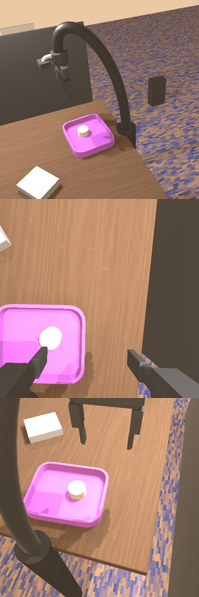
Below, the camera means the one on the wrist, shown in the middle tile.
### How far from the camera would you say the cylinder at pixel x=50, y=337 is, in centimeters?
29.6 centimeters.

### Can you measure the surface at x=72, y=342 to the tray at pixel x=25, y=343, in centimeters?
12.4 centimeters.

### I'd like the distance from the camera to the tray at pixel x=25, y=343. (in centimeters)
31.1 centimeters.

### What's the depth to the surface at x=141, y=393, in centimeters?
126.1 centimeters.

### Tell me the distance from the viewpoint to the surface at x=72, y=342. (in centimeters)
33.1 centimeters.

### What's the distance to the surface at x=66, y=222 from the camera position, in centimeters?
33.5 centimeters.

### Does the surface at x=198, y=271 fall at a range of less than 40 centimeters from the camera?
No.

### Check which of the surface at x=120, y=239 and the surface at x=4, y=307 is farther from the camera.
The surface at x=120, y=239.

